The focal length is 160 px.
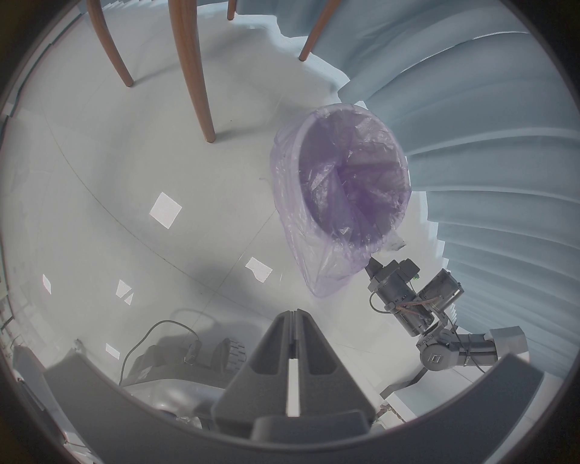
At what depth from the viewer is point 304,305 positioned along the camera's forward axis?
493mm

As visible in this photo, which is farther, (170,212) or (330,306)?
(330,306)

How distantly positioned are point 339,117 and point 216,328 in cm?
60.1

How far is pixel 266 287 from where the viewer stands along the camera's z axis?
44.1 centimetres

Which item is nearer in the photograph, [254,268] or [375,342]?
[254,268]

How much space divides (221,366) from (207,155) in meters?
0.542

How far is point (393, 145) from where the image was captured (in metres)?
0.220

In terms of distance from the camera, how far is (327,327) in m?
0.548

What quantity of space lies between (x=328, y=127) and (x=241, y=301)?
0.467 metres

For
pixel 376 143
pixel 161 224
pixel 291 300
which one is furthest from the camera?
pixel 291 300

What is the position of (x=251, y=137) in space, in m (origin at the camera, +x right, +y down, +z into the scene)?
(-0.101, -0.248, 0.367)

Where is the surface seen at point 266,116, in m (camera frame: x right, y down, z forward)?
(-0.063, -0.316, 0.367)

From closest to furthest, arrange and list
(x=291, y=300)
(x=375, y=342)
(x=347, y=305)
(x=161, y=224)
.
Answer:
(x=161, y=224), (x=291, y=300), (x=347, y=305), (x=375, y=342)

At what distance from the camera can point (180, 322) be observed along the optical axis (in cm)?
37.5

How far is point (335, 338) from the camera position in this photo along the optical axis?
57.7 cm

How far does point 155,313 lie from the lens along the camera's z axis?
0.347 m

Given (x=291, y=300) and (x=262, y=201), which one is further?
(x=291, y=300)

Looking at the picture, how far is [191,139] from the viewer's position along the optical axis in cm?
32.1

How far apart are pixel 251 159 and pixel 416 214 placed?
2.499ft

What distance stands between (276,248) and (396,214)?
1.003 feet

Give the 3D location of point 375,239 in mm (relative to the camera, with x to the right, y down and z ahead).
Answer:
(138, 12, 234)

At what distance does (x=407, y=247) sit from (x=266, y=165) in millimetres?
712

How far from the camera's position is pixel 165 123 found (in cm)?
28.8
